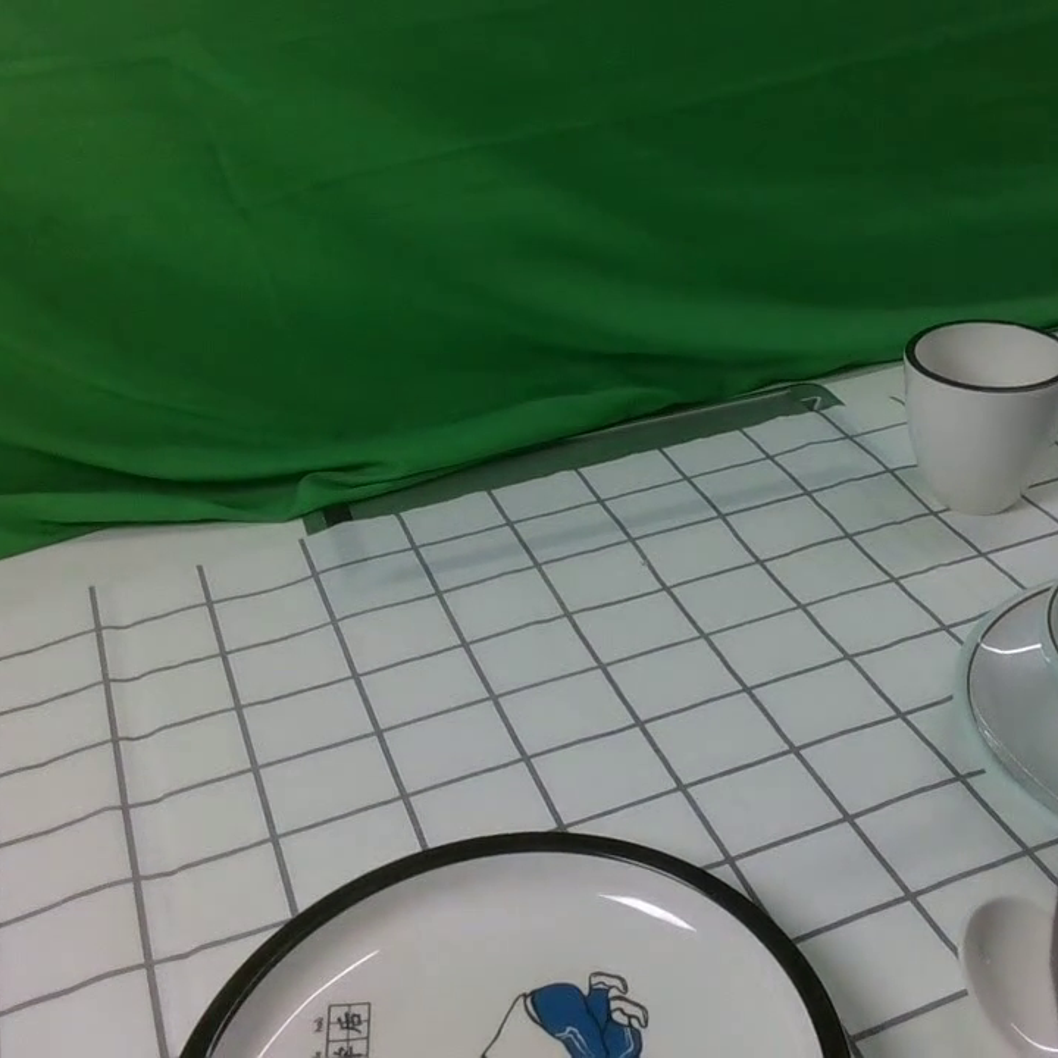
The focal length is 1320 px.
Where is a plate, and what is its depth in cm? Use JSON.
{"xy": [522, 945], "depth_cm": 42.4}
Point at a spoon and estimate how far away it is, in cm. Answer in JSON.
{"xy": [1005, 930], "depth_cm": 40.6}
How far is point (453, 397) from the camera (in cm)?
68.9
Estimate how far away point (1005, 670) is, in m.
0.518
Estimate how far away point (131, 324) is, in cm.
61.5
